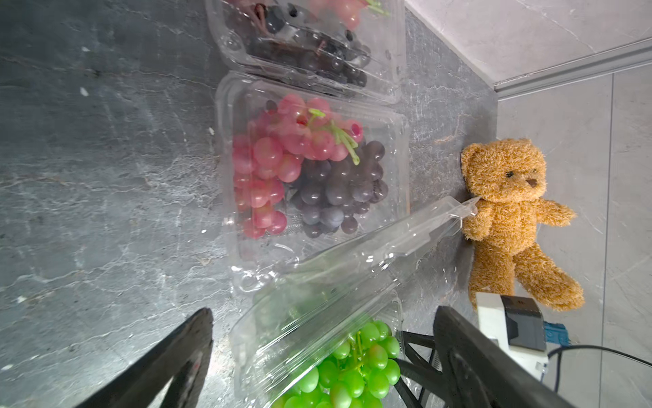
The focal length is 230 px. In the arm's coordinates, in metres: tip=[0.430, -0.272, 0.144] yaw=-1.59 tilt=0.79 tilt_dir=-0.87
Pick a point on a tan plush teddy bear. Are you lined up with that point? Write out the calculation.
Tan plush teddy bear: pixel (503, 166)
Where the gripper would land, going straight down: (235, 261)
Error right in the image ~ 0.428 m
Error up in the image ~ 0.103 m
Image right, in the arm's axes = (cos(yaw), sin(yaw)) = (cos(-1.59), sin(-1.59)) = (-0.019, -1.000)
Image up, in the arm's axes = (-sin(yaw), cos(yaw)) = (1.000, -0.019)
Move = error right * image right + error up * image up = 0.428 * (-0.019, -1.000) + 0.103 * (1.000, -0.019) = (0.095, -0.430) m
Goal = tip + move = (0.430, -0.272) + (0.095, -0.430) = (0.525, -0.702) m
Distance to move = sqrt(0.095**2 + (-0.430)**2) = 0.440 m
Lined up (within 0.02 m)? 0.440 >= 0.02, so no
